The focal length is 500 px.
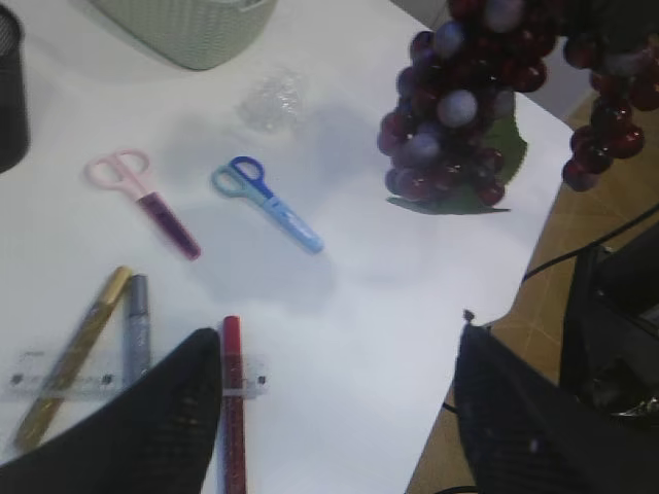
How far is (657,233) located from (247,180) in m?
0.381

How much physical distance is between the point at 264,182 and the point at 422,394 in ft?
0.771

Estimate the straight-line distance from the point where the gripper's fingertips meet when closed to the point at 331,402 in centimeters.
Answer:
27.5

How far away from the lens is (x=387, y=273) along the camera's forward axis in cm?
47.0

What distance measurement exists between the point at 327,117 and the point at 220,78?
0.402 ft

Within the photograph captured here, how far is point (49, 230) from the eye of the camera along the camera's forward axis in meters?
0.378

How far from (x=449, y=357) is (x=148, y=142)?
0.328m

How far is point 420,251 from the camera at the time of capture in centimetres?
50.1

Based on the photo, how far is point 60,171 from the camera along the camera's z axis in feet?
1.345

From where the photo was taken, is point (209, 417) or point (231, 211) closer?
point (209, 417)

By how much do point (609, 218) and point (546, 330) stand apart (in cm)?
65.7

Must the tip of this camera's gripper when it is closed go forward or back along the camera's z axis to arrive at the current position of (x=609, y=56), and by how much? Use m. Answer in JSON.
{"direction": "forward", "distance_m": 0.109}

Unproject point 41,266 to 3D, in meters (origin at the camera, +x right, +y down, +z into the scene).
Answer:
(-0.203, 0.025, 0.360)

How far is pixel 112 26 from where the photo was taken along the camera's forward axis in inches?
20.82

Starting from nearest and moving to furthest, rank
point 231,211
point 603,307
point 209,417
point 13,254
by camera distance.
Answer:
point 209,417
point 13,254
point 231,211
point 603,307

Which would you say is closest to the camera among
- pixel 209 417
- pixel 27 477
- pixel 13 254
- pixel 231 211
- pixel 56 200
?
pixel 27 477

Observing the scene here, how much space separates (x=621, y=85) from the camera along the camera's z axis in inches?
9.36

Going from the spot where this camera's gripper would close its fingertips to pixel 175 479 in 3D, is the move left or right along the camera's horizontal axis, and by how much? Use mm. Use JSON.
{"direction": "left", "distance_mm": 30}

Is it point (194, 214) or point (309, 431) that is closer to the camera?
point (309, 431)

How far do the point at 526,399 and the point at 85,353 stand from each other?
31.4cm

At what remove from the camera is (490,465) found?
99mm

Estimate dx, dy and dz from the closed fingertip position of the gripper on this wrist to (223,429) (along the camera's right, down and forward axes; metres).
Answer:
(-0.073, 0.101, 0.217)

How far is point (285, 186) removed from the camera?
1.596ft

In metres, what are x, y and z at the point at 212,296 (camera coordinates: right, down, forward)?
(-0.091, 0.052, 0.393)

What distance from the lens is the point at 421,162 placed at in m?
0.266

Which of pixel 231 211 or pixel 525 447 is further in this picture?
pixel 231 211

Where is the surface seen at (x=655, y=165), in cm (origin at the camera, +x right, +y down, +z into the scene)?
(140.5, -28.1, 220.7)
